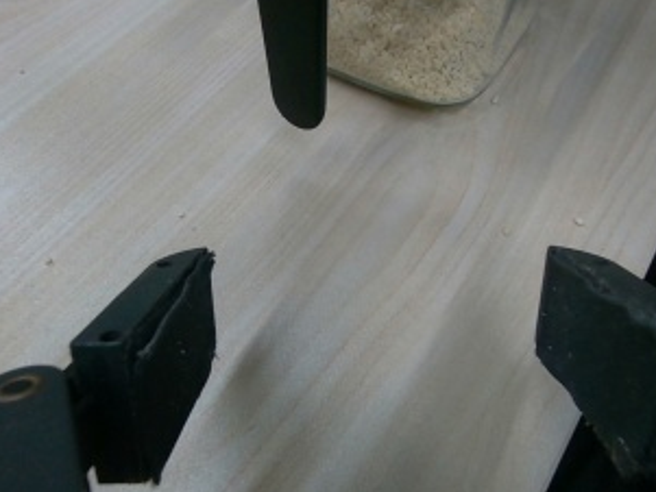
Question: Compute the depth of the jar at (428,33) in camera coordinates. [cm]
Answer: 16.5 cm

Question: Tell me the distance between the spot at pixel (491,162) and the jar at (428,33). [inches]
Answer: 2.3 in

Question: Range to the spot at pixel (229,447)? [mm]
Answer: 110 mm

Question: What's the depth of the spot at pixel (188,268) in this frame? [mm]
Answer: 88 mm

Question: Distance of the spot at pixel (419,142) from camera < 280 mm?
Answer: Yep

